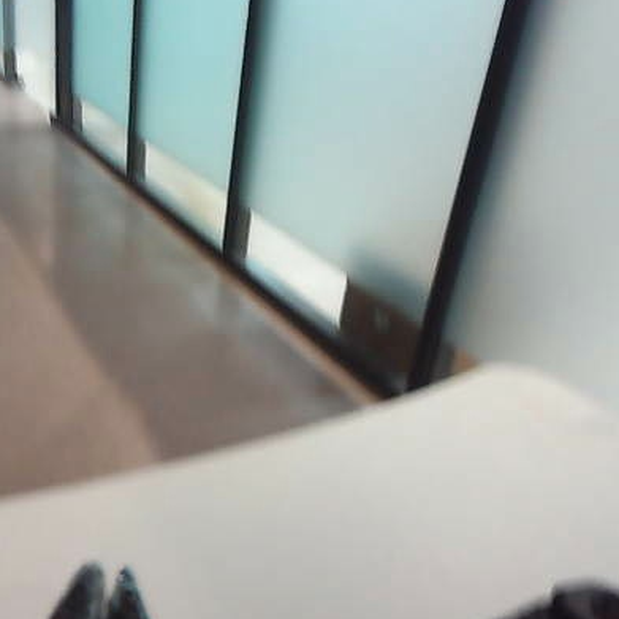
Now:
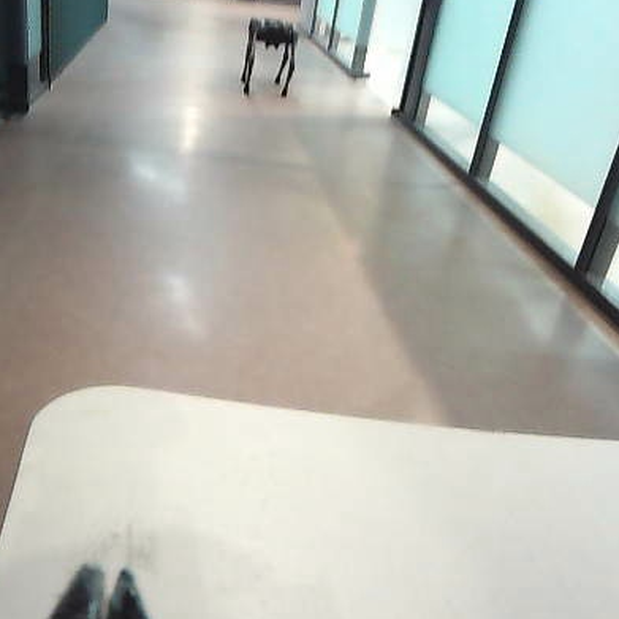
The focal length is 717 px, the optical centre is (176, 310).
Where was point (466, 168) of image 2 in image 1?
[123, 168]
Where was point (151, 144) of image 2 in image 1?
out of view
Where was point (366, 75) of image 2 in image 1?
[19, 80]
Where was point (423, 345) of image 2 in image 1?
[109, 347]
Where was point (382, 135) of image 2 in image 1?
[44, 141]
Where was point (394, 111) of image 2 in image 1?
[52, 116]
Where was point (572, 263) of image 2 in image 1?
[219, 246]
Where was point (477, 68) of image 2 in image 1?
[115, 74]
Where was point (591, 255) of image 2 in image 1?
[232, 237]
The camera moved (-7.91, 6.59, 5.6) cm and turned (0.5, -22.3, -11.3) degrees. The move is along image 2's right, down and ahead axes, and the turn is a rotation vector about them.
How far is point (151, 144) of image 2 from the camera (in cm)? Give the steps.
In image 1: out of view, so can't triangulate
Estimated depth ≈ 328.9 cm
